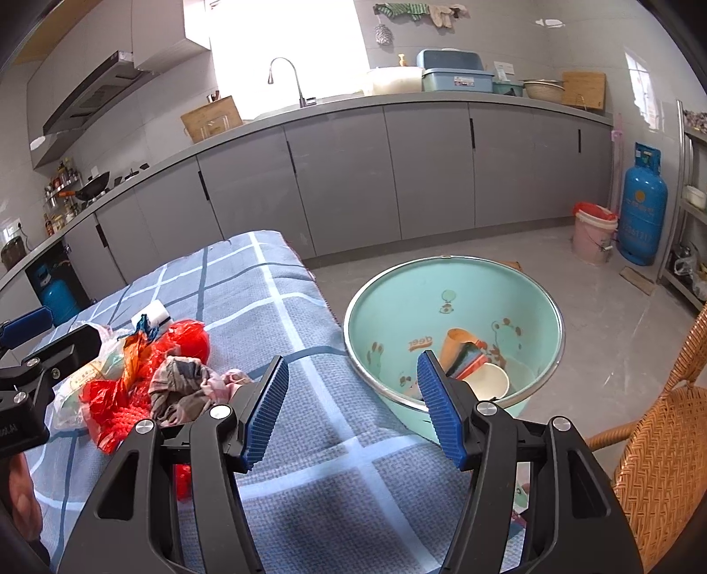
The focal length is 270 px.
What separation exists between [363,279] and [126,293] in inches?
38.23

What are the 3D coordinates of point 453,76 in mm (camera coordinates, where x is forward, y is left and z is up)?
(1027, -543, 1117)

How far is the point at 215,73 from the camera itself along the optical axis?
1142 millimetres

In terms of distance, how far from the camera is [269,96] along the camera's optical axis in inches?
50.89

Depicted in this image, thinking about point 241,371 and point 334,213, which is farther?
point 334,213

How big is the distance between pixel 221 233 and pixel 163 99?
1.18 m

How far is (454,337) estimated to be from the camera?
0.35 meters

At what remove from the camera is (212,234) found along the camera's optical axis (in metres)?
1.20

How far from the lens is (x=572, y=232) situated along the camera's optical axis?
4.057 ft

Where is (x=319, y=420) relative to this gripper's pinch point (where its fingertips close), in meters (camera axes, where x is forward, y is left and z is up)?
(0.041, 0.022, -0.053)

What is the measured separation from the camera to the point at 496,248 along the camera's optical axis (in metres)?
1.24

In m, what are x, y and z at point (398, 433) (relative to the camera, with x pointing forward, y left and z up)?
(0.164, -0.033, -0.097)

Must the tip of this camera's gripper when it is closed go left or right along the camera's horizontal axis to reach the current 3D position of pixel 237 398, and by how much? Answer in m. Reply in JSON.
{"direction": "left", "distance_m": 0.040}

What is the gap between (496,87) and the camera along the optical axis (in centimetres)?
104.7

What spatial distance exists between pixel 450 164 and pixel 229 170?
100.5 centimetres

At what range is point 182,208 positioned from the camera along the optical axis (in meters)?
1.11

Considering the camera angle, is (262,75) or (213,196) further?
(262,75)

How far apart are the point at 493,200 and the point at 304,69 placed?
1.33 meters

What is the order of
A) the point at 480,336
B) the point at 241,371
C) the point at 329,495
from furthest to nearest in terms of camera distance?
1. the point at 480,336
2. the point at 241,371
3. the point at 329,495

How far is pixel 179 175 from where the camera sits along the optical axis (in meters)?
1.01

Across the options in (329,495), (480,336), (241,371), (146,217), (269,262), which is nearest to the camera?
(329,495)

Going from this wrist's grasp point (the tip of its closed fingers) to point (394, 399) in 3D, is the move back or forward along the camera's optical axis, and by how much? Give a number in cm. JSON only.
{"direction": "forward", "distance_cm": 5.2}

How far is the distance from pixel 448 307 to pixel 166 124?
1.99 m

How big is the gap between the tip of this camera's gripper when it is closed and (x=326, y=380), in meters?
0.08

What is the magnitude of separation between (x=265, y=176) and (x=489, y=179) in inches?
41.88

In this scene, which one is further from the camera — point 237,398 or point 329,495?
point 329,495

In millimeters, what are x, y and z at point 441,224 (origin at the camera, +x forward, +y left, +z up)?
(1277, -455, 322)
